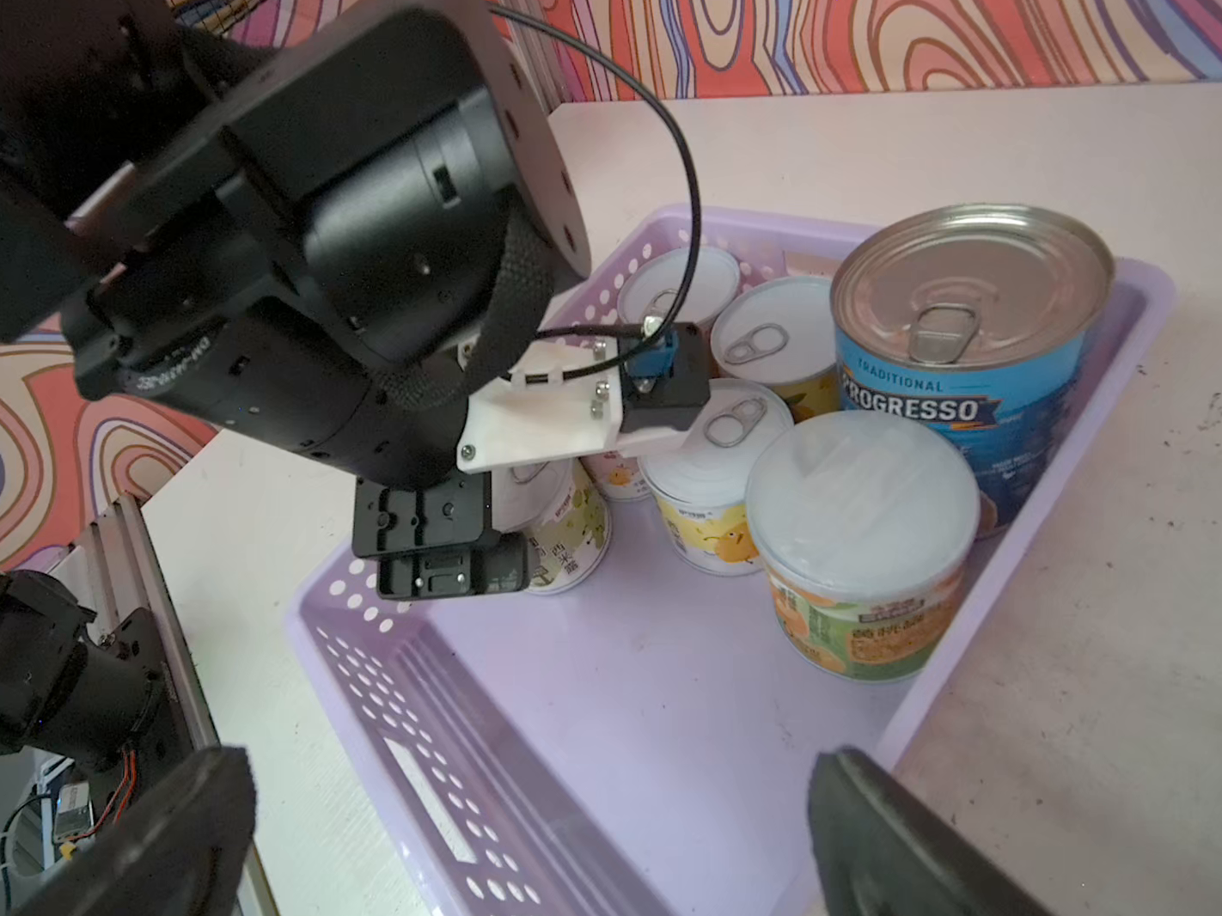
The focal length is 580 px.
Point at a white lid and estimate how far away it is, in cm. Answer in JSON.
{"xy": [863, 499], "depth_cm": 21.5}
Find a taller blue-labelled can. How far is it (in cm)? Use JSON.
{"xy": [972, 291], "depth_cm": 22.2}
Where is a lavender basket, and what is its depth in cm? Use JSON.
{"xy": [582, 739], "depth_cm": 29.1}
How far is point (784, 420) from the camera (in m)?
0.28
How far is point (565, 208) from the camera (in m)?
0.15
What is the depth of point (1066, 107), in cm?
41.4
